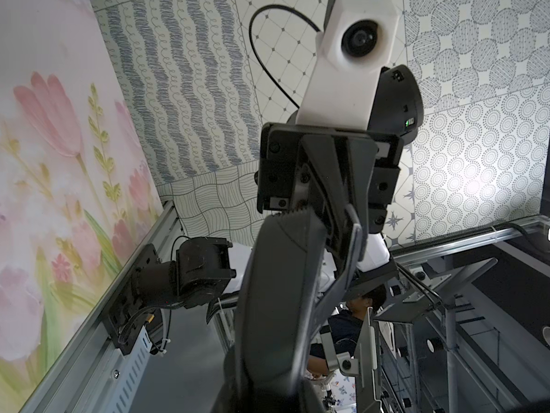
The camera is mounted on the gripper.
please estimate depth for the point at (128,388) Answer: 0.399 meters.
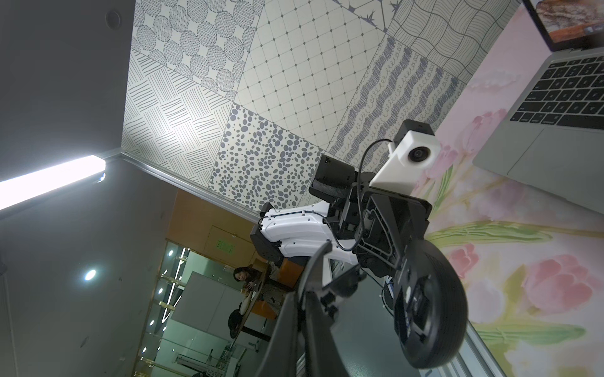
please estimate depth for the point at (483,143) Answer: 0.455 meters.
